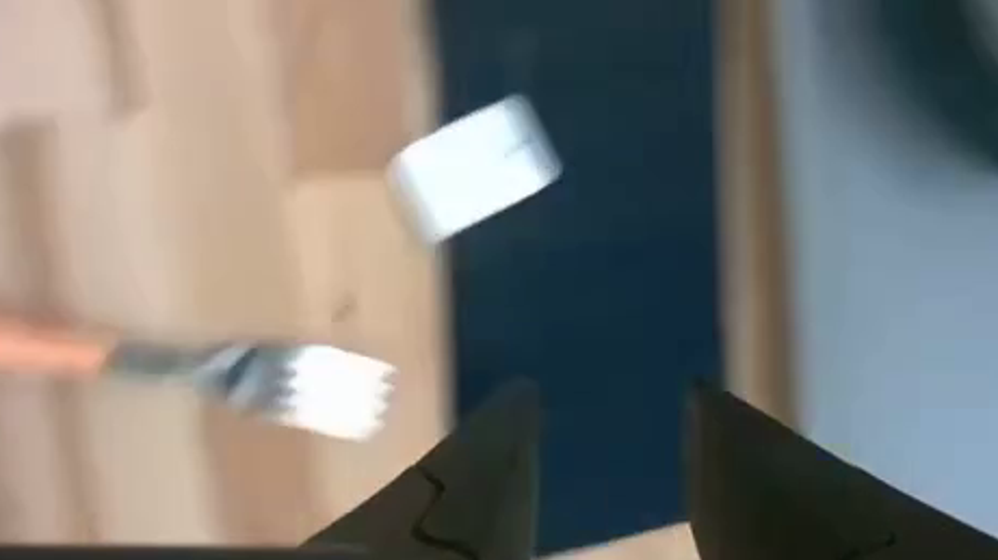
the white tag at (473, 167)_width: 38 millimetres
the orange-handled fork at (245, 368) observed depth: 248 millimetres
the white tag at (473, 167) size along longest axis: 61 millimetres
